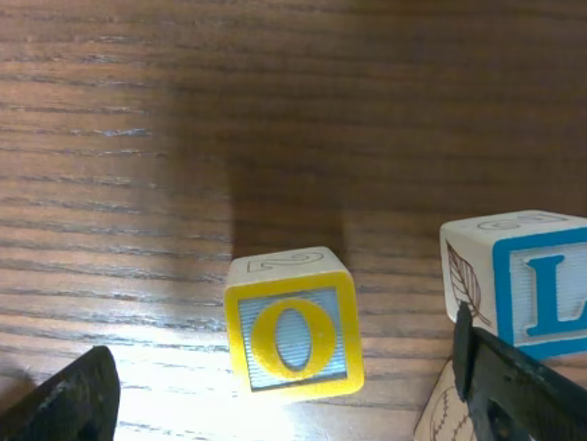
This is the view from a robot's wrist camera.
distance from camera to the point at x=348, y=399 (cm)? Number only.
Answer: 13
What is the distance between the point at x=294, y=338 and the point at x=327, y=166, measured point to point (cm)? Number only.
Answer: 5
Which one is more distant from the lens: the point at x=327, y=166 or the point at x=294, y=338?
Answer: point at x=327, y=166
Compute the norm of the vector from the point at x=57, y=391 to the point at x=286, y=274. Give it in cm. Number only.
Answer: 5
Which has more distance from the camera: the point at x=57, y=391 or the point at x=286, y=274?
Answer: point at x=286, y=274
What is the distance between the camera and the point at x=419, y=206 (cm)? Number only.
Answer: 13
